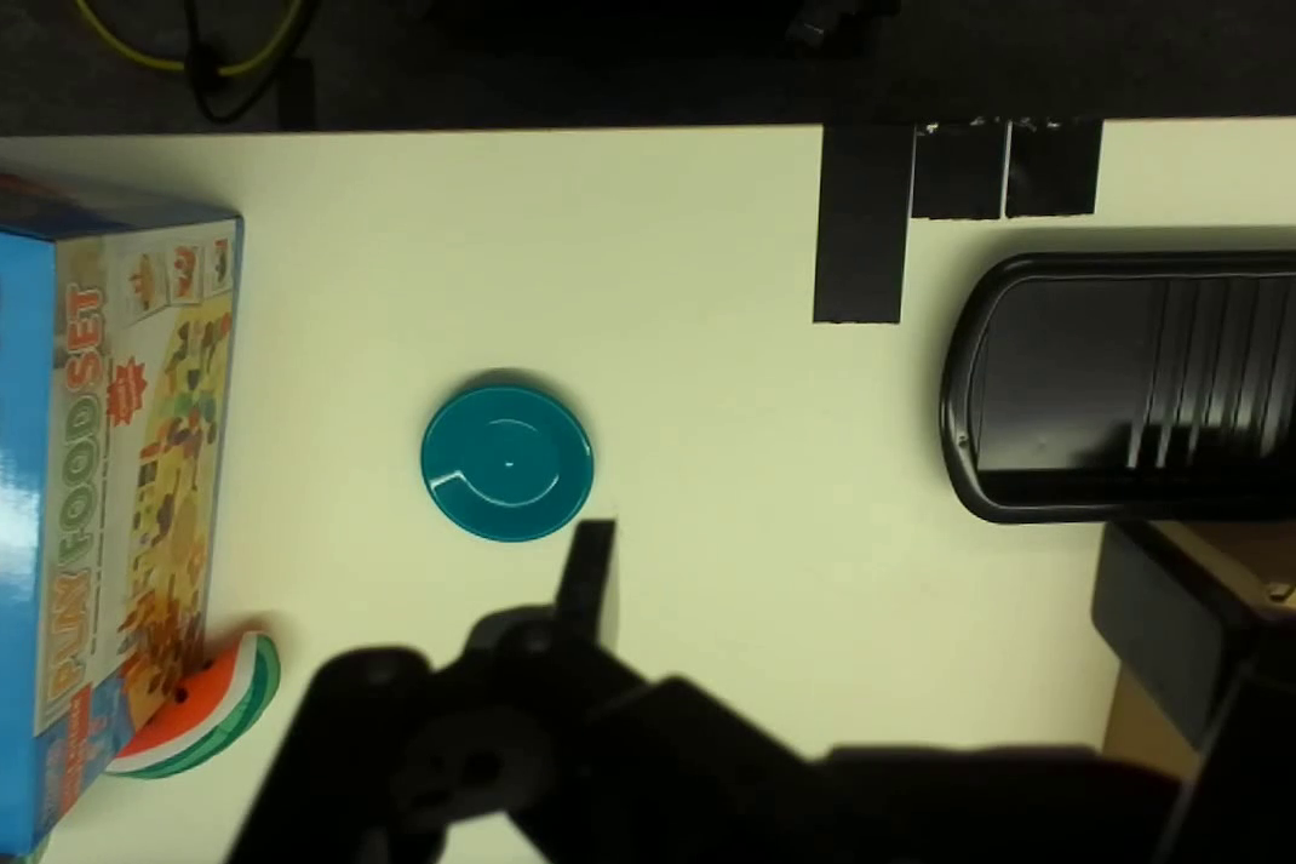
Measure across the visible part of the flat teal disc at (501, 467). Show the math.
Real size ≈ 9.8 cm
Edges: (450, 519), (565, 404)
Size in the image = √((565 − 450)² + (519 − 404)²) = 163 px
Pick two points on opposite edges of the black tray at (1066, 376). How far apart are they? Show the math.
Real size ≈ 15.0 cm
Edges: (1170, 252), (1173, 519)
Size in the image = √((1173 − 1170)² + (519 − 252)²) = 267 px
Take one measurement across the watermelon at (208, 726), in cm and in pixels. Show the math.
Real size ≈ 4.1 cm
Edges: (181, 695), (227, 748)
Size in the image = √((227 − 181)² + (748 − 695)²) = 70 px
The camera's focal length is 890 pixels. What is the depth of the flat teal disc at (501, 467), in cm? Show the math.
Depth = focal length × real size ÷ size in the image = 890 × 9.8 ÷ 163 = 53.5 cm
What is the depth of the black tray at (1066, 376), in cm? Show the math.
Depth = focal length × real size ÷ size in the image = 890 × 15.0 ÷ 267 = 50.0 cm
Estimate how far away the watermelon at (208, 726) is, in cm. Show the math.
Depth = focal length × real size ÷ size in the image = 890 × 4.1 ÷ 70 = 52.1 cm
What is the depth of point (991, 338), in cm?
50.4
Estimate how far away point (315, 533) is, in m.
0.54
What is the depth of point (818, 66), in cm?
119.2
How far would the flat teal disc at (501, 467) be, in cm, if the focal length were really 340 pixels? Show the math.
Depth = focal length × real size ÷ size in the image = 340 × 9.8 ÷ 163 = 20.4 cm
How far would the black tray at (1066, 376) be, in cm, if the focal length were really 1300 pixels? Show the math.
Depth = focal length × real size ÷ size in the image = 1300 × 15.0 ÷ 267 = 73.0 cm
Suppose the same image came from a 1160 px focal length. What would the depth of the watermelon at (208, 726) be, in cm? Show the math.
Depth = focal length × real size ÷ size in the image = 1160 × 4.1 ÷ 70 = 67.9 cm
